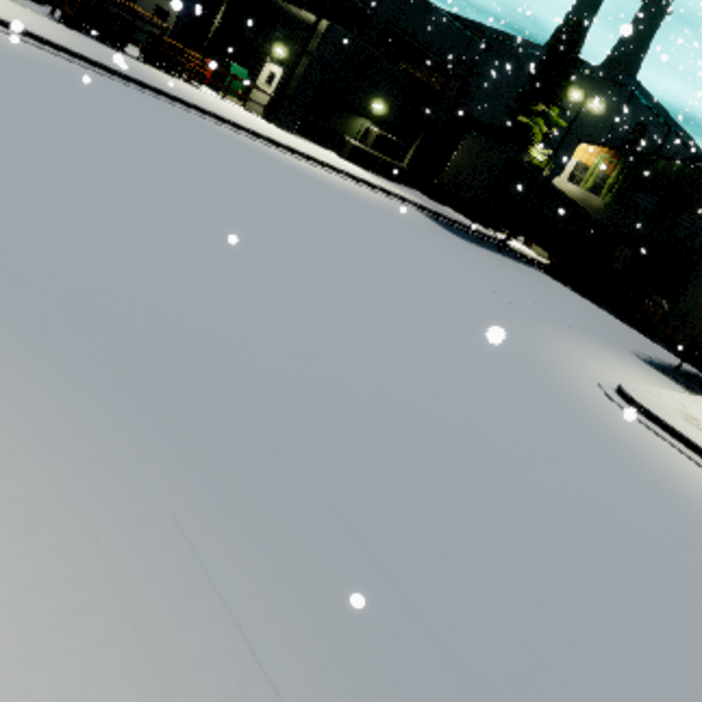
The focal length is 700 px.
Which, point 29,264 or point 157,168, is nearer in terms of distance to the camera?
point 29,264

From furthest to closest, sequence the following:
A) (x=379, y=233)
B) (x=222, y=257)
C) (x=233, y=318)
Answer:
1. (x=379, y=233)
2. (x=222, y=257)
3. (x=233, y=318)

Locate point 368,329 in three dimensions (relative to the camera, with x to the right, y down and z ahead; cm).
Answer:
(31, -38, 1068)

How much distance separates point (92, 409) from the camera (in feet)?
17.9

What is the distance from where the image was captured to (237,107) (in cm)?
2890

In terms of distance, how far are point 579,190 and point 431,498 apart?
129 ft

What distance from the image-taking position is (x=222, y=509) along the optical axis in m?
5.14

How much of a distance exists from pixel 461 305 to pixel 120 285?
9.71 m

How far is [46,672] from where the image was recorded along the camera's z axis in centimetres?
351

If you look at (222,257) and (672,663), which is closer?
(672,663)

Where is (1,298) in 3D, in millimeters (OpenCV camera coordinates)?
(-2918, -490, 6263)

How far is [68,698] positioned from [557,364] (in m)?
13.4

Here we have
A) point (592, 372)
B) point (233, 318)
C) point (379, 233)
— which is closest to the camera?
point (233, 318)

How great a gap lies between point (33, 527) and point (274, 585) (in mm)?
1452

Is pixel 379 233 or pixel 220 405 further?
pixel 379 233

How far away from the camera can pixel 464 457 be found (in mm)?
8046

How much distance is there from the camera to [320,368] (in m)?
8.33

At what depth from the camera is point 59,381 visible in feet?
18.3

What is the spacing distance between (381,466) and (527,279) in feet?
73.3

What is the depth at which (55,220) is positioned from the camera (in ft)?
27.8

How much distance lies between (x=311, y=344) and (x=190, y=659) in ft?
17.3

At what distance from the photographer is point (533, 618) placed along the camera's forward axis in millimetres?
5763

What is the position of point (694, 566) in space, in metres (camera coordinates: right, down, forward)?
(4.24, 2.61, 8.47)
